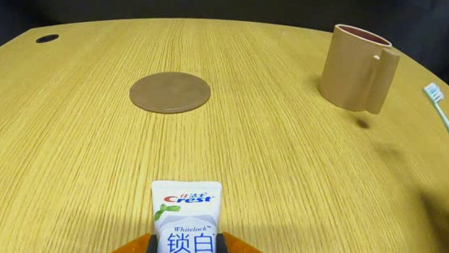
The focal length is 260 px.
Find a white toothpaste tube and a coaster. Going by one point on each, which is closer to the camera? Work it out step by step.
White toothpaste tube: pixel (187, 200), depth ≈ 14.5 cm
Coaster: pixel (170, 92), depth ≈ 26.5 cm
Compare the depths: 14.5 < 26.5
Answer: white toothpaste tube
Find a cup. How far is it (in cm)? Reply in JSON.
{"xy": [360, 63], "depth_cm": 20.9}
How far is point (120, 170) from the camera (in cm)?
17.8
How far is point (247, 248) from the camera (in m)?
0.119
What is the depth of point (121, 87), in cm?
27.3
